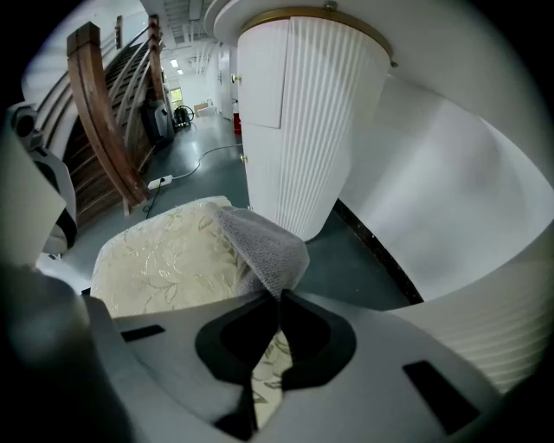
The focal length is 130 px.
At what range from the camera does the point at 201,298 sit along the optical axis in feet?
0.366

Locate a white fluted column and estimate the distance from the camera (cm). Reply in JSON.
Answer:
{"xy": [303, 113], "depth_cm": 22.0}

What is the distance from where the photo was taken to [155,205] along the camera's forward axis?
2.481ft

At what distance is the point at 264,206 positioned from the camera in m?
0.498

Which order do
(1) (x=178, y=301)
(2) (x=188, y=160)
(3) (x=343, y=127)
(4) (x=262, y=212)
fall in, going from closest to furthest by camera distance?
(1) (x=178, y=301)
(3) (x=343, y=127)
(4) (x=262, y=212)
(2) (x=188, y=160)

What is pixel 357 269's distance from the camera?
59.7 cm

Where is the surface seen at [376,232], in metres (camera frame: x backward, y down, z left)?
(-0.582, 0.040, -0.518)

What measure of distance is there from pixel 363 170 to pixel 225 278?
72.3 cm

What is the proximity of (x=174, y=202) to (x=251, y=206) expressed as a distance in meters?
0.647

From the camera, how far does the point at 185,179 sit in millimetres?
954

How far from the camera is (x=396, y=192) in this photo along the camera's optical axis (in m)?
0.437

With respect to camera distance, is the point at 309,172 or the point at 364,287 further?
the point at 364,287

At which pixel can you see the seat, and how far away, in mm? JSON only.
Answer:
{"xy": [164, 265], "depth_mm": 123}

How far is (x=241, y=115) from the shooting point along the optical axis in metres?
0.304

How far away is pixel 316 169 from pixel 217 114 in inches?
187.68

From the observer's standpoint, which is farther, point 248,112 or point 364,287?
point 364,287

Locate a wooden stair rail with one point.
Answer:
[100, 113]

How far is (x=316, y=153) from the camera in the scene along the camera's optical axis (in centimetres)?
28.8

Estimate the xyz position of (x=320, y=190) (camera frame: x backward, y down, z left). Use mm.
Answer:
(-392, -106, -137)

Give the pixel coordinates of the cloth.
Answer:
(265, 246)

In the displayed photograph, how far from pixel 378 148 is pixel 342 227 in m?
0.479
